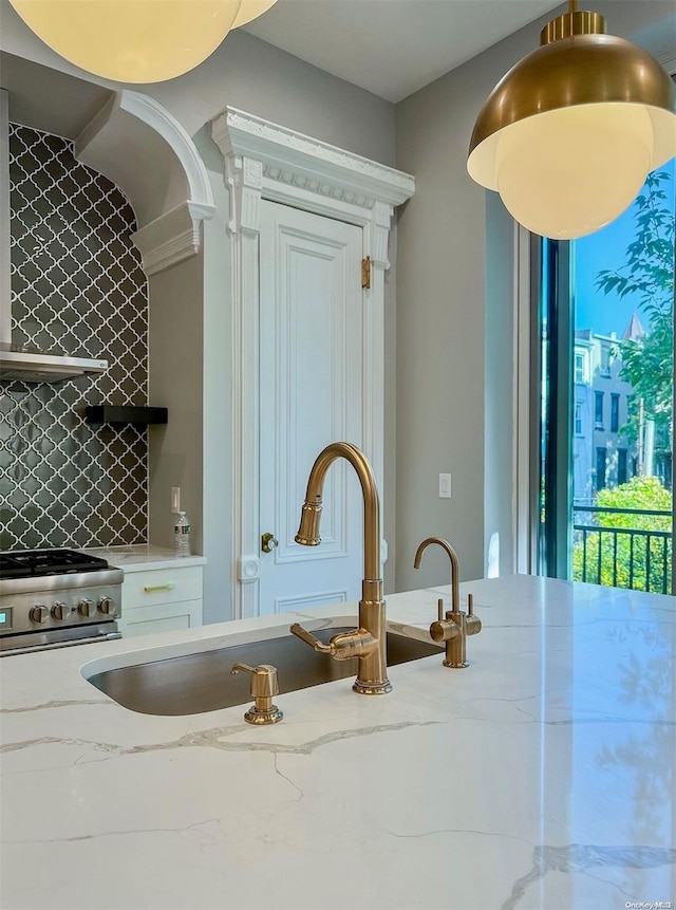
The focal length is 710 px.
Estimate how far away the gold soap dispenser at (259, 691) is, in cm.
95.8
